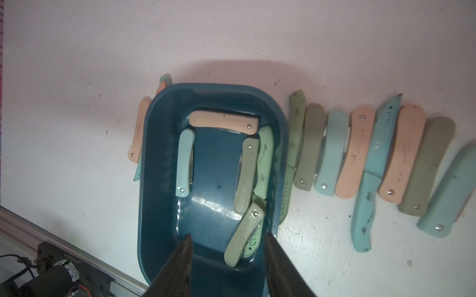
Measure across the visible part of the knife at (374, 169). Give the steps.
Physical span ≈ 16.8 cm
Endpoints: (358, 251), (388, 99)
Span in pixels = √((388 − 358)² + (251 − 99)²) = 155 px
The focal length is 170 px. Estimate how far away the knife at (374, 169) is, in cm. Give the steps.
Depth = focal length × physical span ÷ span in pixels = 170 × 16.8 ÷ 155 = 18.4 cm
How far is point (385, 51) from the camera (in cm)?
19.0
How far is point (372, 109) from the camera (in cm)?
19.3
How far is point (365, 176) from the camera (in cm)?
19.2
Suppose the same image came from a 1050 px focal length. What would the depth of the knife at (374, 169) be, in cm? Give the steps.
Depth = focal length × physical span ÷ span in pixels = 1050 × 16.8 ÷ 155 = 113.8 cm
